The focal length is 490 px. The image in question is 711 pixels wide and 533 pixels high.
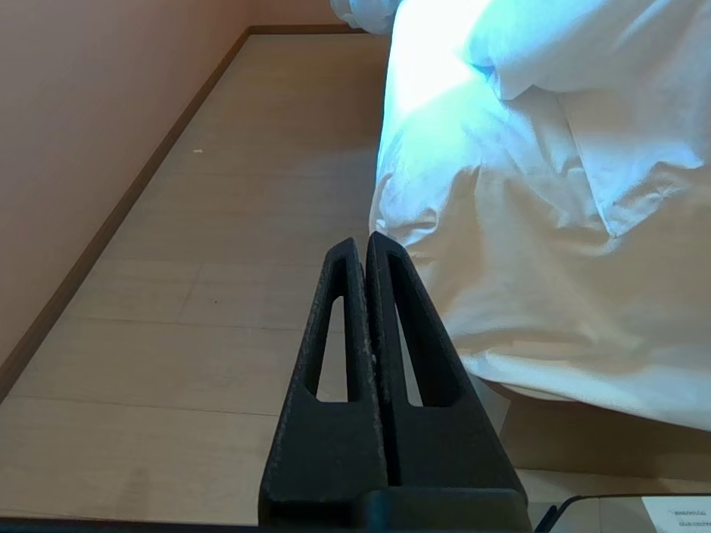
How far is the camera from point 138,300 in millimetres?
1000

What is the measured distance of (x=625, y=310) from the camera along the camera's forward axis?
484mm

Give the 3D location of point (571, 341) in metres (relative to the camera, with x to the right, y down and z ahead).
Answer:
(0.208, 0.073, 0.492)

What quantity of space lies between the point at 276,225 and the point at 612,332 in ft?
2.733

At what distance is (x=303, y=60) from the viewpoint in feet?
6.134

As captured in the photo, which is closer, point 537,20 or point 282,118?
point 537,20

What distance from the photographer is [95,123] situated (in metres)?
1.071

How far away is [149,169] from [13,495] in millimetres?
864

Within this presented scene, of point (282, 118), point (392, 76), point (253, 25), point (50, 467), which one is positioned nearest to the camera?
point (392, 76)

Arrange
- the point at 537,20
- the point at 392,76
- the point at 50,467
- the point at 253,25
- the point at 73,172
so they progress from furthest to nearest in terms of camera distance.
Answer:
the point at 253,25 → the point at 73,172 → the point at 50,467 → the point at 392,76 → the point at 537,20

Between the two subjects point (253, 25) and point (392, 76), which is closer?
point (392, 76)

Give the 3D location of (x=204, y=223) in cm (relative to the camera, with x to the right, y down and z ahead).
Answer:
(-36.6, -10.3, 117.8)

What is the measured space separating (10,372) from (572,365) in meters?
0.901

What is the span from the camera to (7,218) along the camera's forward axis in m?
0.821

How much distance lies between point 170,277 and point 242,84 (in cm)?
94.9

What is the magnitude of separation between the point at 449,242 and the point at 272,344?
0.567 m

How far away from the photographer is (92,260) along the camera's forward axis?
1.078 meters

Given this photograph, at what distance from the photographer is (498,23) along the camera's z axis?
1.370 feet

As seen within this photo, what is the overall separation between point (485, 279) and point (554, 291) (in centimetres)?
6.2

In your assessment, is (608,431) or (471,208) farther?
(608,431)

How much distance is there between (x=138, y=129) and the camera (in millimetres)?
1264

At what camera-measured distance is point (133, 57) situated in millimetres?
1219

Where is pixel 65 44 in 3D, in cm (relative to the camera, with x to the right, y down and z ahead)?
(-58.1, -44.6, 95.2)
